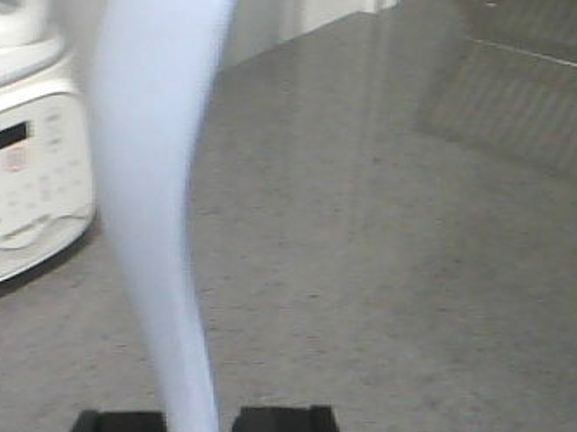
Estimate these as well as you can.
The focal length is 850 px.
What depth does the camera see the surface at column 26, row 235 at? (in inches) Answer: 24.8 inches
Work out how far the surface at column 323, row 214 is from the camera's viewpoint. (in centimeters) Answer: 76.9 centimeters
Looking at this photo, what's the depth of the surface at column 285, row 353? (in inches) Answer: 23.9 inches
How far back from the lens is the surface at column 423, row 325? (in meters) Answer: 0.644 meters
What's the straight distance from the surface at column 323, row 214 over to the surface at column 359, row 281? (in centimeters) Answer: 10.3 centimeters
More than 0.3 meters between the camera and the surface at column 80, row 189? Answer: Yes
